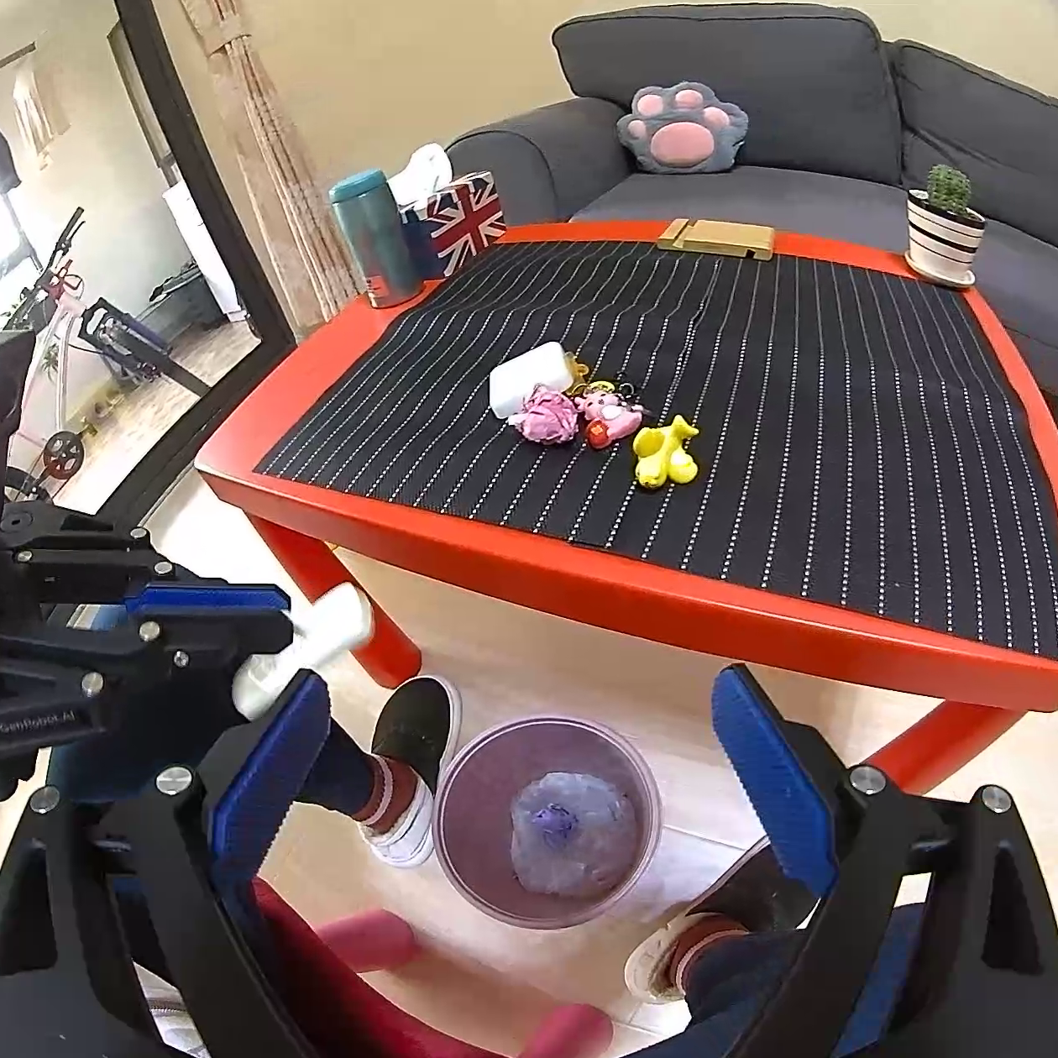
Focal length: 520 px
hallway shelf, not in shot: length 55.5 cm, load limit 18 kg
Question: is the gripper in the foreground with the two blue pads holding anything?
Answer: No, its jaws are open with nothing between them.

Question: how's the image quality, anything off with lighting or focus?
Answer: It's brightly lit and mostly clear, with wide-angle distortion, slightly soft detail and some blown-out light by the window on the left.

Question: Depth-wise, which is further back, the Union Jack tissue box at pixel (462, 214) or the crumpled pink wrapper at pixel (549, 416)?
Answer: the Union Jack tissue box

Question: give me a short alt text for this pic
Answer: A gripper's view of a living room with a red table holding small toys and a dark striped mat, a grey sofa behind it and a bin on the floor.

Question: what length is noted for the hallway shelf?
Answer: The hallway shelf is noted as 55.5 cm long.

